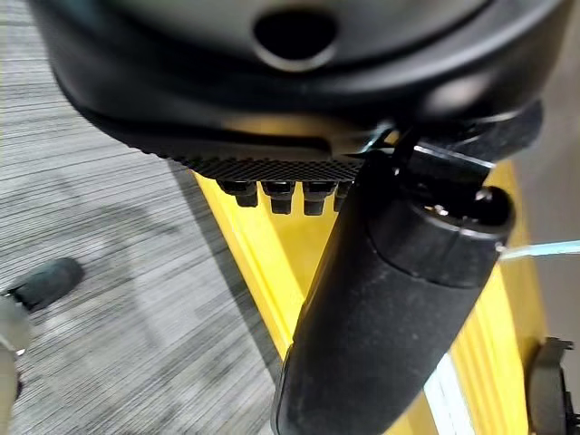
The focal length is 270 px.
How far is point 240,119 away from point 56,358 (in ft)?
2.236

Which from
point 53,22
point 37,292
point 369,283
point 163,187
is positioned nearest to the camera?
point 53,22

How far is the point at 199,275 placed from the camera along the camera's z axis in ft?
2.272

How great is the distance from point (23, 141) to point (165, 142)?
67.8 centimetres

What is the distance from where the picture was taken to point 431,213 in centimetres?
6.4

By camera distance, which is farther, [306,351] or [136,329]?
[136,329]

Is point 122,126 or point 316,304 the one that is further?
point 316,304

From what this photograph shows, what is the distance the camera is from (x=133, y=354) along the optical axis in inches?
22.90

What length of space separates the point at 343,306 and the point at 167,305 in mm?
661

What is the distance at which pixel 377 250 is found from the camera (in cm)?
7.2

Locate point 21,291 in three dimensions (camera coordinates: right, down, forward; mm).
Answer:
(-483, 107, 465)

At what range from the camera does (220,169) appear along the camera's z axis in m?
0.084

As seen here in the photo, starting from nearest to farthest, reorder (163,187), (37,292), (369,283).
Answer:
1. (369,283)
2. (37,292)
3. (163,187)

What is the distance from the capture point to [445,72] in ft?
0.157

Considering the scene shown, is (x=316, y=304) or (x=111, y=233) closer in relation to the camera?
(x=316, y=304)

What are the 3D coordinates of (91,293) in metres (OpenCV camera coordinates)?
(-0.422, 0.128, 0.550)

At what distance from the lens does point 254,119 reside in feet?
0.190

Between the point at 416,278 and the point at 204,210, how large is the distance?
712 millimetres

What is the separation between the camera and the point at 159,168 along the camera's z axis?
2.159 ft

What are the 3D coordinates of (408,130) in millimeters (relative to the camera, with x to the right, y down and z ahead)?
(23, -22, 61)

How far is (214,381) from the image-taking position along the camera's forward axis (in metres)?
0.680

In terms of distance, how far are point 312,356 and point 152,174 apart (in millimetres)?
682

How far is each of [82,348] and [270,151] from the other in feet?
2.205
